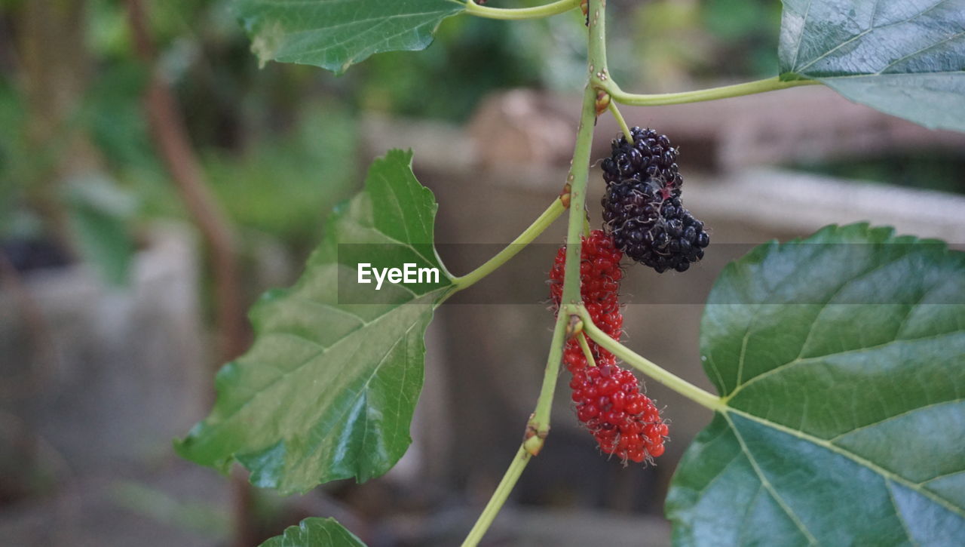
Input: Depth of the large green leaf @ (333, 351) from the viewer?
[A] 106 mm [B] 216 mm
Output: [B]
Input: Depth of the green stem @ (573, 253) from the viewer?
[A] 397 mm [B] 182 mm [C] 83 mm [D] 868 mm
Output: [B]
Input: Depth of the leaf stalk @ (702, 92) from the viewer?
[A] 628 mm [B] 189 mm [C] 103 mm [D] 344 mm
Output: [B]
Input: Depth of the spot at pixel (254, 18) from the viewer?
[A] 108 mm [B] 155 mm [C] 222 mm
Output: [C]
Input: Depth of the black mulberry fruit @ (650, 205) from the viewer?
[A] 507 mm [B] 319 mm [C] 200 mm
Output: [C]
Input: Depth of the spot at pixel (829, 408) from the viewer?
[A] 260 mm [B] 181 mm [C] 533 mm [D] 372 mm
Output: [B]
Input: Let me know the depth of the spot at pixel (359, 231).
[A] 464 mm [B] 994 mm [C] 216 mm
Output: [C]
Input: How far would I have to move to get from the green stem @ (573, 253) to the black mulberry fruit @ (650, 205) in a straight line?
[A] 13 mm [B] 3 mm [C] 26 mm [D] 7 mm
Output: [C]
